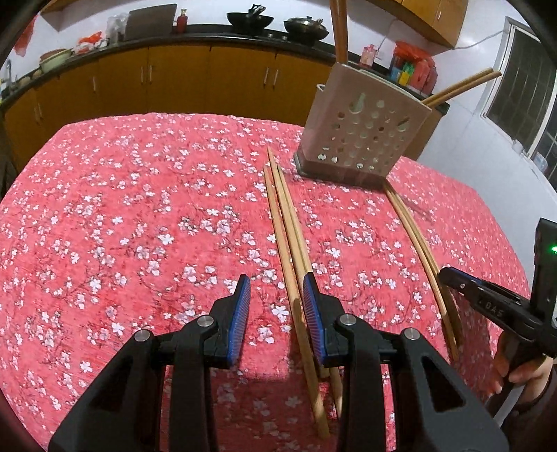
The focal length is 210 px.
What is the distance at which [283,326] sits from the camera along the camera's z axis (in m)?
0.139

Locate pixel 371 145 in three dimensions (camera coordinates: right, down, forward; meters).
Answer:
(0.113, -0.097, 0.228)

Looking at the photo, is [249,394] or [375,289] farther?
[375,289]

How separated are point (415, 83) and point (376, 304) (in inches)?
80.94

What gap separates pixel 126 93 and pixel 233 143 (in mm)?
1285

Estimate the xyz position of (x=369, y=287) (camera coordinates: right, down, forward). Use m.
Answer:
(0.082, 0.055, 0.176)

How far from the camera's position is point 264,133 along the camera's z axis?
1.014ft

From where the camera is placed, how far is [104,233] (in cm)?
14.4

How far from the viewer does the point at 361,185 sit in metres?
0.277

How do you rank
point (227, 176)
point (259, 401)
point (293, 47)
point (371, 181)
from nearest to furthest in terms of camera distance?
point (259, 401) < point (227, 176) < point (371, 181) < point (293, 47)

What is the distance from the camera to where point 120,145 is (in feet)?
0.736

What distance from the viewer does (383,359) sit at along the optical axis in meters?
0.064

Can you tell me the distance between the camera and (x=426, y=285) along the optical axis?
0.629 feet

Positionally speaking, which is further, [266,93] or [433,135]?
[433,135]

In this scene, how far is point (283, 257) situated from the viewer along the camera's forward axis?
17.4 centimetres

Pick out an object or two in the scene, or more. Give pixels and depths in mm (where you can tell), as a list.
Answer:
- red floral tablecloth (139, 226): 160 mm
- beige perforated utensil holder (362, 136): 219 mm
- window (522, 87)

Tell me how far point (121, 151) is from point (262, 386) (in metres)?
0.302

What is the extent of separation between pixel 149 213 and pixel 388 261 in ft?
0.784
